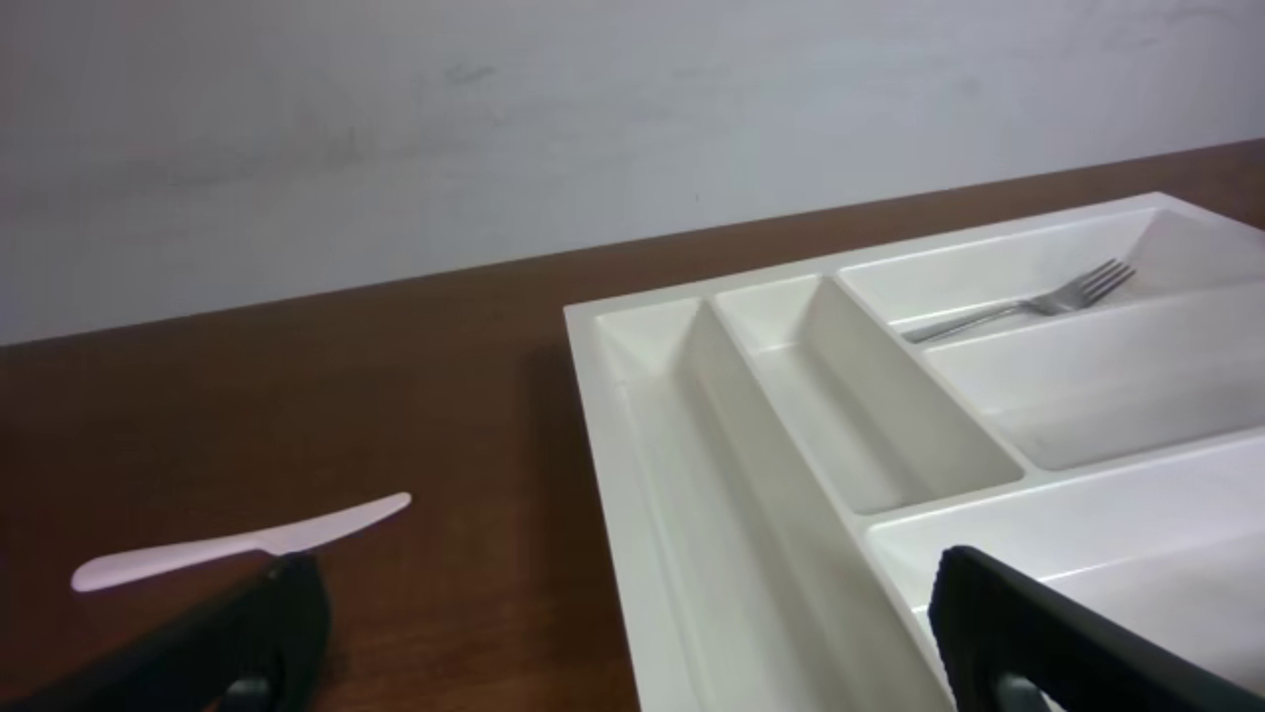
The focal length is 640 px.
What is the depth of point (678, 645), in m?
0.216
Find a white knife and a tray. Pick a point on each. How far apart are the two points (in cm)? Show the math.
White knife: at (111, 570), depth ≈ 33.7 cm
Tray: at (1078, 493), depth ≈ 25.5 cm
Gap in the image plane ≈ 46.0 cm
Depth gap = 33.7 − 25.5 = 8.2 cm
Total distance = √(gap in the image plane² + depth gap²) = √(46.0² + 8.2²) = 46.7 cm
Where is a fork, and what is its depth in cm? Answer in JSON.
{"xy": [1082, 293], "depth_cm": 44.7}
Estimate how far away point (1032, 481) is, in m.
0.255
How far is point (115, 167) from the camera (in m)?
0.540
